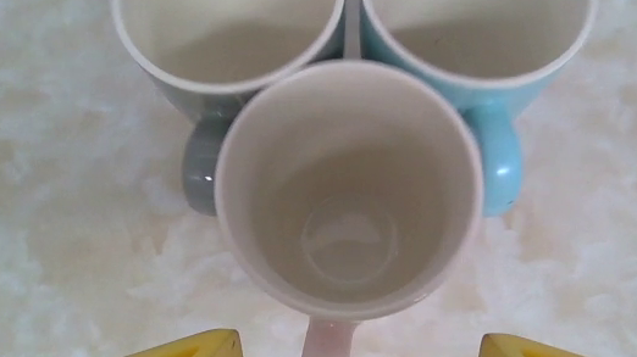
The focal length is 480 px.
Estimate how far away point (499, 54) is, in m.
0.22
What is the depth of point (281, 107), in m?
0.16
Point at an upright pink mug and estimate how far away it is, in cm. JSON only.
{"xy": [347, 190], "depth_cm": 24.2}
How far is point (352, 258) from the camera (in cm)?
23.9
